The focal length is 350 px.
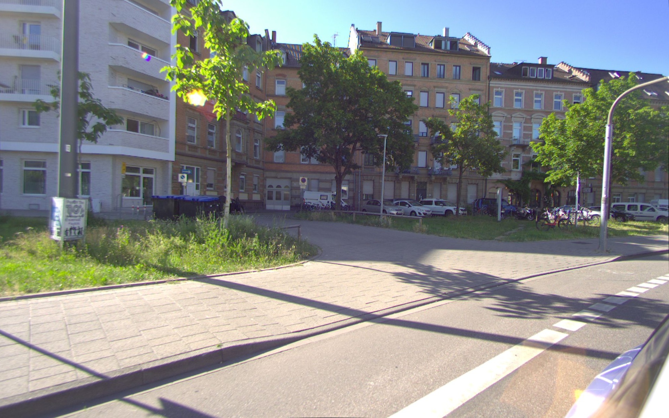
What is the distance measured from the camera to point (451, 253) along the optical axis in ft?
31.6

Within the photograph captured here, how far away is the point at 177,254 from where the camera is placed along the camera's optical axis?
7494 mm

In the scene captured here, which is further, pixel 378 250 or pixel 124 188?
pixel 124 188

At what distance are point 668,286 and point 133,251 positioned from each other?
1109cm

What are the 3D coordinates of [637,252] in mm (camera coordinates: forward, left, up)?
(11629, -10346, -1524)

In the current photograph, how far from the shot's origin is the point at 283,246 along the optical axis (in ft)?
28.5

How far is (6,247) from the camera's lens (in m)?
7.27

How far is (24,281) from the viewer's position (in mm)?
5340

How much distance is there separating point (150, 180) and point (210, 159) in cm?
515

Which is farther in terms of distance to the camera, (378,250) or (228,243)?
(378,250)

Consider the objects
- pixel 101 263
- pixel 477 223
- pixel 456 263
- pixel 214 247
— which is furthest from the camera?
pixel 477 223

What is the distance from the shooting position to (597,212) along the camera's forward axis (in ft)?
83.2

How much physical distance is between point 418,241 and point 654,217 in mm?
30863

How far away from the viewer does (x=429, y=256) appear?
9141mm

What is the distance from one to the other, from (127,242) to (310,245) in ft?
15.7

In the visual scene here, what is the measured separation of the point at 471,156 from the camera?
78.9 feet

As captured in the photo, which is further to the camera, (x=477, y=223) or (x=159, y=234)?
(x=477, y=223)

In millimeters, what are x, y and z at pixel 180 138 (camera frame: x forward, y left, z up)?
(27484, 11886, 5075)

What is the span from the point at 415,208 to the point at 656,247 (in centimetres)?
1547

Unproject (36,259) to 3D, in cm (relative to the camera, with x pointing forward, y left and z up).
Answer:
(687, 583, -104)

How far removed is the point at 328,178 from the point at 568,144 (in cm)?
2439

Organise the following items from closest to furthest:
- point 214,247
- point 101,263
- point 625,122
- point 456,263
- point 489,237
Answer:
point 101,263, point 214,247, point 456,263, point 489,237, point 625,122

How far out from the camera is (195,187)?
29443mm
